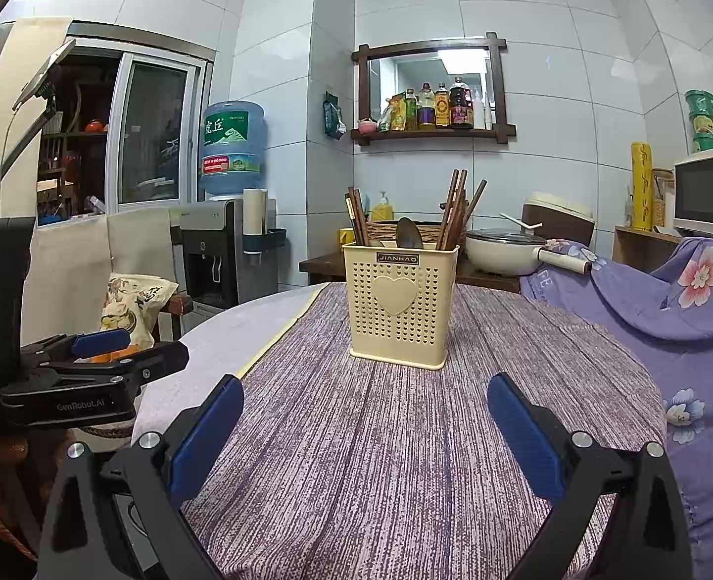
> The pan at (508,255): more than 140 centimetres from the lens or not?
no
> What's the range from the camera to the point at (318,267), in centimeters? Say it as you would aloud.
one hundred thirteen centimetres
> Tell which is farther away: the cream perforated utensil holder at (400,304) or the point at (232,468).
the cream perforated utensil holder at (400,304)
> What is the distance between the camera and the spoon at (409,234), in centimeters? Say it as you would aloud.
forty centimetres
